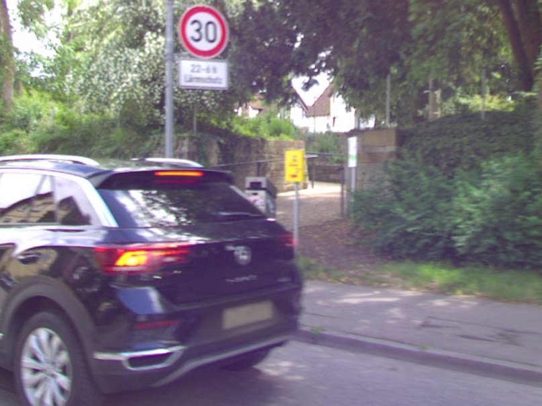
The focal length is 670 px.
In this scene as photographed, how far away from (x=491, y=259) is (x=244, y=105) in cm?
1109

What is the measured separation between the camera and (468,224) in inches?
323

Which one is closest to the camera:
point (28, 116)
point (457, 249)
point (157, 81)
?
point (457, 249)

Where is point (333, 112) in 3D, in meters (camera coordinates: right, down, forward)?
(7.30, -10.23, 77.14)

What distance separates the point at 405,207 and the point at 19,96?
47.7 feet

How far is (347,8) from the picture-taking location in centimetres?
1074

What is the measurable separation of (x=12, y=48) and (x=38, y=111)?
1.99 metres

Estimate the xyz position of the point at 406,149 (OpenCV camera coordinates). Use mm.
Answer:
(2321, -900, 11397)

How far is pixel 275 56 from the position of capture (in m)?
12.2

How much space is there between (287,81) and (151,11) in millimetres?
4951

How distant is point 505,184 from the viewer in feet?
27.3

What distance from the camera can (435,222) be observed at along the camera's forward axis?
8.41 m

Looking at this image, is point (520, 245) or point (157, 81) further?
point (157, 81)

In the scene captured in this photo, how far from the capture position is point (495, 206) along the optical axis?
8064 millimetres

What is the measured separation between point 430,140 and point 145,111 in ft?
23.8

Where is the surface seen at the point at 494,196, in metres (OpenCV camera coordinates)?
(2.77, -0.09, 8.29)

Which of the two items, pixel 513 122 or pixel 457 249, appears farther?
pixel 513 122

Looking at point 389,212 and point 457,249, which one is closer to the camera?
point 457,249

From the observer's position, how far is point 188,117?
14940 millimetres

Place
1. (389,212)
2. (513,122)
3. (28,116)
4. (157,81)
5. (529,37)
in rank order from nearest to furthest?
1. (389,212)
2. (513,122)
3. (529,37)
4. (157,81)
5. (28,116)

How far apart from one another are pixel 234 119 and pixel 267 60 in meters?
4.69

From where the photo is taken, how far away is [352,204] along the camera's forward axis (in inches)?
371

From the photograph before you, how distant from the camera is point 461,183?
8.80 m
